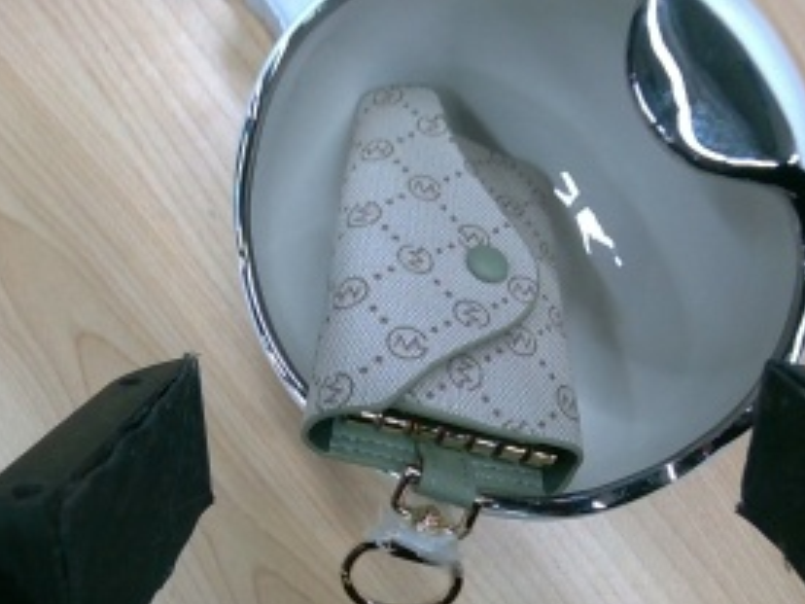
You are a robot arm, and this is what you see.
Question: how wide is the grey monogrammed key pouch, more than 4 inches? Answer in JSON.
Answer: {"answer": false}

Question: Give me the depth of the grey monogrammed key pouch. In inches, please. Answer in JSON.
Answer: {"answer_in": 5.2}

